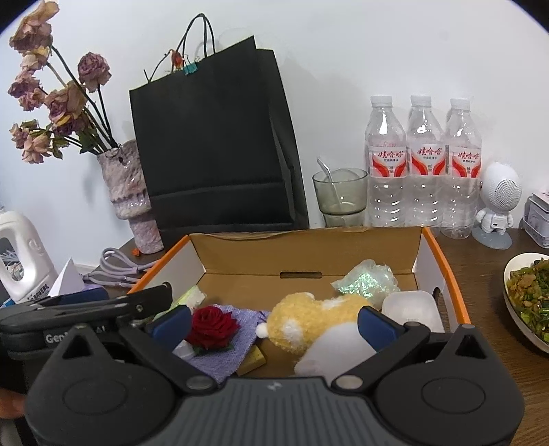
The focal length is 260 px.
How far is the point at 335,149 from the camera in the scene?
39.8cm

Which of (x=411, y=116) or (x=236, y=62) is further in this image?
(x=411, y=116)

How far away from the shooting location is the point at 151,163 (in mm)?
379

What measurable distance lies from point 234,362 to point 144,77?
0.567m

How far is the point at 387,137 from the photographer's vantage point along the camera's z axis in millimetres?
315

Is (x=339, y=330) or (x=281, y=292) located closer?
(x=339, y=330)

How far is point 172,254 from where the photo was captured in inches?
13.01

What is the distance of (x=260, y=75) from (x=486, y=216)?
0.408 meters

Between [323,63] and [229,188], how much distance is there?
254 mm

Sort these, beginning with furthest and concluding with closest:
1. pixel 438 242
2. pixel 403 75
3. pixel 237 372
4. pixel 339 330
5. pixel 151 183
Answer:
pixel 151 183
pixel 438 242
pixel 403 75
pixel 237 372
pixel 339 330

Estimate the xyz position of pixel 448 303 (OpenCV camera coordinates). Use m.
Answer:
(0.150, 0.048, 0.181)

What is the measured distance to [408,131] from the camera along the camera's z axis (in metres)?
0.312

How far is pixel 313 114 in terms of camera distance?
1.233 ft

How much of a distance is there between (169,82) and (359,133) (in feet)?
1.036

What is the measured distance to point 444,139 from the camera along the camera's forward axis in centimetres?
28.9

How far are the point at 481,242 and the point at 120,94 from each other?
801 mm

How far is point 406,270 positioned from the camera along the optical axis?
30.3 centimetres

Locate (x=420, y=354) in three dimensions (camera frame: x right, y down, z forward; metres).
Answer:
(0.051, 0.038, 0.074)

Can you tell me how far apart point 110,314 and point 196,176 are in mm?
292

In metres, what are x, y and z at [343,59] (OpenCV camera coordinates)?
(0.107, -0.295, 0.309)

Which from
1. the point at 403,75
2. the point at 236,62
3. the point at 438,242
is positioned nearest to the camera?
the point at 236,62

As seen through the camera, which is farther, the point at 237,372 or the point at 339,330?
the point at 237,372

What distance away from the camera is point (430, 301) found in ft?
0.513
